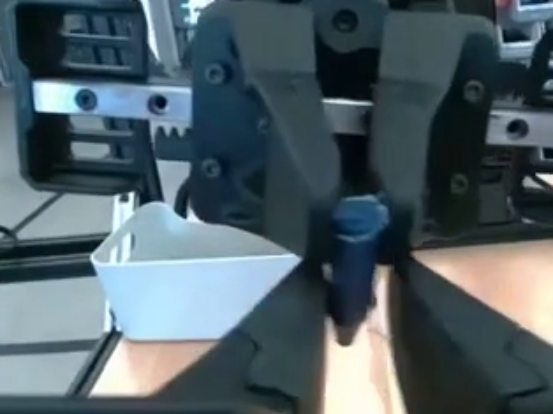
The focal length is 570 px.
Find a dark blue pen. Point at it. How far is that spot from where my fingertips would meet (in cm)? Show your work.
Where the fingertips would meet: at (354, 278), depth ≈ 10.9 cm
Dark blue pen: at (351, 242), depth ≈ 9.9 cm
Ahead = object depth − fingertip depth = 9.9 − 10.9 = -1.0 cm
Right of the fingertips ≈ -0.1 cm
Down from the fingertips ≈ -0.8 cm
Total distance = √(ahead² + right² + down²) = √((-1.0)² + (-0.1)² + (-0.8)²) = 1.3 cm
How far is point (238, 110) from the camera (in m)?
0.145
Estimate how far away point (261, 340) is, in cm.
7.0
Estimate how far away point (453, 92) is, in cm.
15.3
